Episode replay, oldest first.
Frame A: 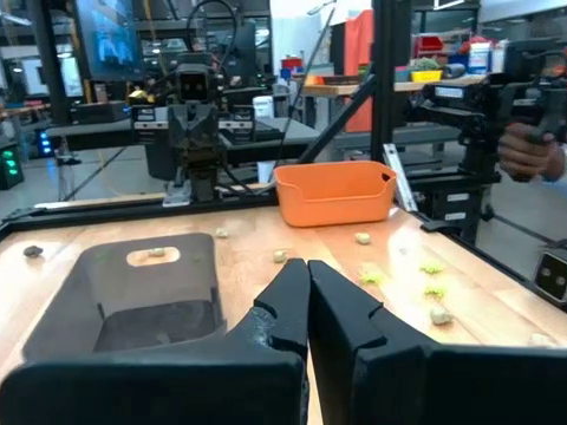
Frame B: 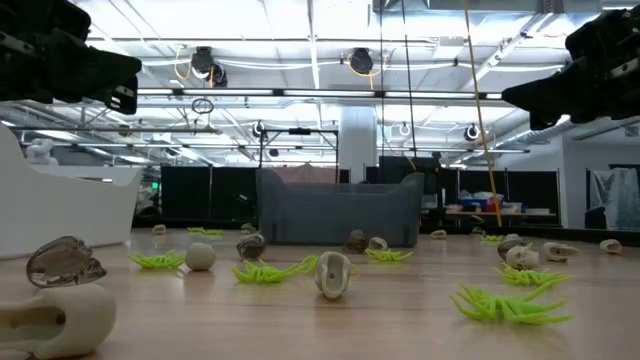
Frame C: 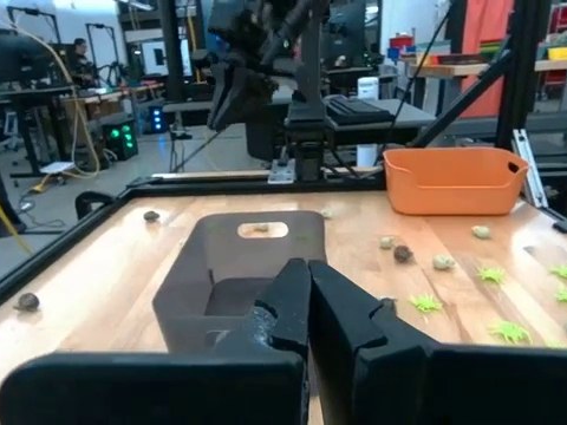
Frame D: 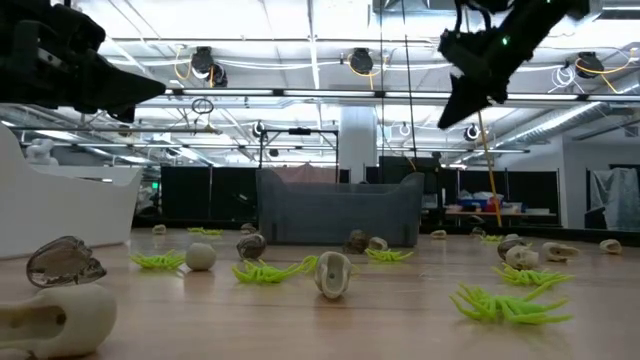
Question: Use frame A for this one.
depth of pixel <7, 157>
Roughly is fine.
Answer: roughly 408 cm

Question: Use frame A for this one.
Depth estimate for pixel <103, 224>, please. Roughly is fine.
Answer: roughly 72 cm

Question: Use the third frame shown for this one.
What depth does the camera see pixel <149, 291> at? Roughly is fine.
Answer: roughly 45 cm

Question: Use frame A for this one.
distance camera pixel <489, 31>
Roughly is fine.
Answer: roughly 443 cm

